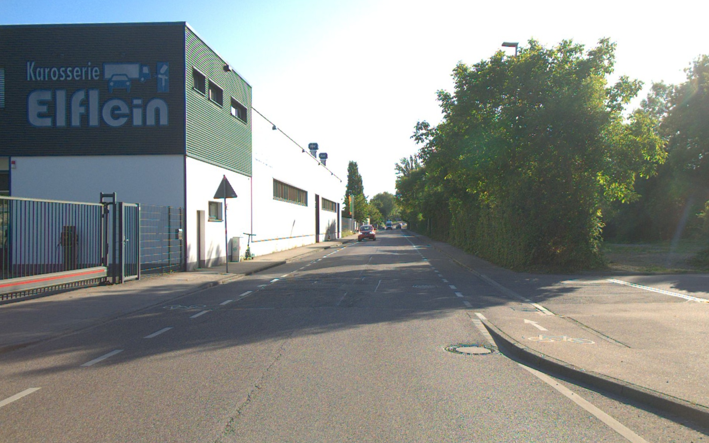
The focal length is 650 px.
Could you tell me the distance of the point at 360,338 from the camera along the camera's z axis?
9.17 meters

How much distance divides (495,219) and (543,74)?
6.96 meters

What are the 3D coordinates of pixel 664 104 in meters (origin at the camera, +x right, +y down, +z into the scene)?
(38.29, -13.84, 79.04)

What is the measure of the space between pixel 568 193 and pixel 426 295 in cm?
915

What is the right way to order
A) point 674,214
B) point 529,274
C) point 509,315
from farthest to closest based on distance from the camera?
point 674,214
point 529,274
point 509,315

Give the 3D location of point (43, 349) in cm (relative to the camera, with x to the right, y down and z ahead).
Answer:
(-425, 166, 893)

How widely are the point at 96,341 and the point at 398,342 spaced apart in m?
4.39

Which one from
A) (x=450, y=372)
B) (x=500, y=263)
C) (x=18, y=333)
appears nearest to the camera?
(x=450, y=372)

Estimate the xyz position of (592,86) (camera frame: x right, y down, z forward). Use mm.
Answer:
(7978, -4323, 21475)

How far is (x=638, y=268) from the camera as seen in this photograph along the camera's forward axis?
2180cm

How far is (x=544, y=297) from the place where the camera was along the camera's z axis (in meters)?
15.1

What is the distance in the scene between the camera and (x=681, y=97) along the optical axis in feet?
224

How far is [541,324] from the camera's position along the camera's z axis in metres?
10.4

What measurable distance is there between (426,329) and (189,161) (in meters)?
15.0

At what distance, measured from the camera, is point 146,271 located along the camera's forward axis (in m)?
22.5

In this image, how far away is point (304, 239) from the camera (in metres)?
50.7

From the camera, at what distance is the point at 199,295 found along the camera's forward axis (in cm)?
1582

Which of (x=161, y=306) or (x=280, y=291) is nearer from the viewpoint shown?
(x=161, y=306)

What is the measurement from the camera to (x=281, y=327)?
10.3 metres

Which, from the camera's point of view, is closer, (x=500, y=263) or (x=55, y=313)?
(x=55, y=313)

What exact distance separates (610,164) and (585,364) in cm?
1629

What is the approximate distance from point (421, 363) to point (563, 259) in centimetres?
1570

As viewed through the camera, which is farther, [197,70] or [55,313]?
[197,70]
